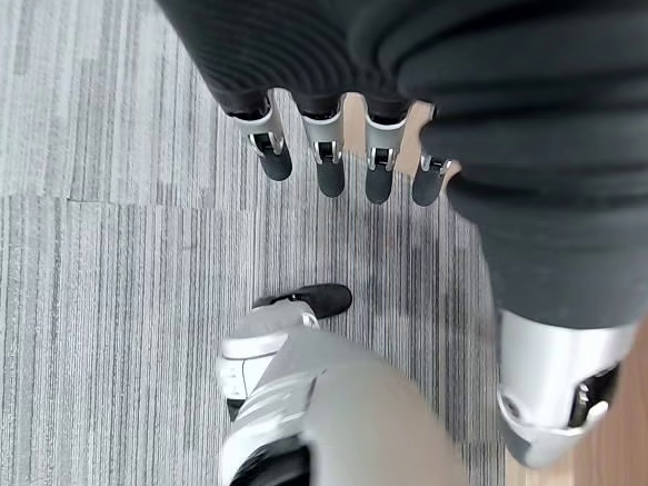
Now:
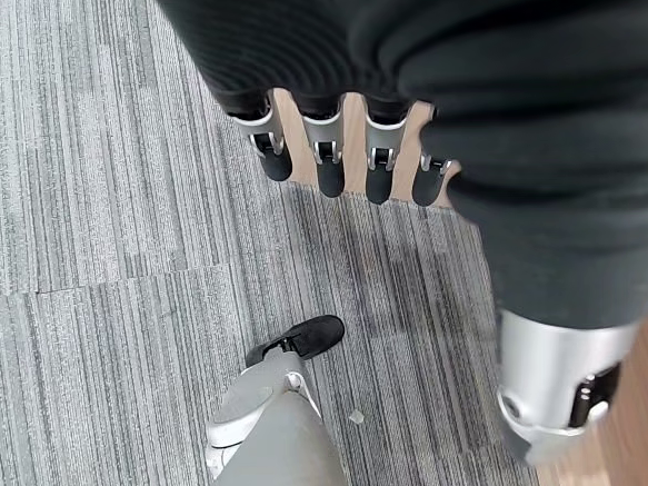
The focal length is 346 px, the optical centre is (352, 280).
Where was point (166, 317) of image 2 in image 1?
[185, 250]
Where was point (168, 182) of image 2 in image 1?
[212, 120]
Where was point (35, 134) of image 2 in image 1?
[93, 43]
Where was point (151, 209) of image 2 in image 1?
[191, 143]
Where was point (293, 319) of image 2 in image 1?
[305, 280]
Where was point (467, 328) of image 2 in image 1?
[469, 326]
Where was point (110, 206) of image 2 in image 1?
[153, 131]
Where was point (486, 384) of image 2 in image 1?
[476, 383]
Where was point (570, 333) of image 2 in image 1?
on the gripper
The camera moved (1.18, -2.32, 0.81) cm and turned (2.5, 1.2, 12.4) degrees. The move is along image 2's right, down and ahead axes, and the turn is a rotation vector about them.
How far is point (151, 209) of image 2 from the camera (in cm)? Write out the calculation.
Match in image 1: (191, 143)
Lens distortion: small
With the camera's turn undone = (191, 143) rotated by (-2.5, -1.2, -12.4) degrees = (160, 197)
Disparity in y = 197 - 209 = -12 px
Pixels from centre = 197 - 280 = -83 px
Depth = (focal length * move down - pixels from centre * move ahead) / disparity = (346 * (-2.32) - (-83) * 0.81) / (-12) = (-802.72 - (-67.23)) / (-12) = -735.49 / (-12) = 61.3 cm
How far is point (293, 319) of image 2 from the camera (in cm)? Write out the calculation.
Match in image 1: (305, 280)
Lens distortion: small
With the camera's turn undone = (305, 280) rotated by (-2.5, -1.2, -12.4) degrees = (300, 306)
Disparity in y = 306 - 319 = -13 px
Pixels from centre = 306 - 280 = 26 px
Depth = (focal length * move down - pixels from centre * move ahead) / disparity = (346 * (-2.32) - 26 * 0.81) / (-13) = (-802.72 - 21.06) / (-13) = -823.78 / (-13) = 63.4 cm
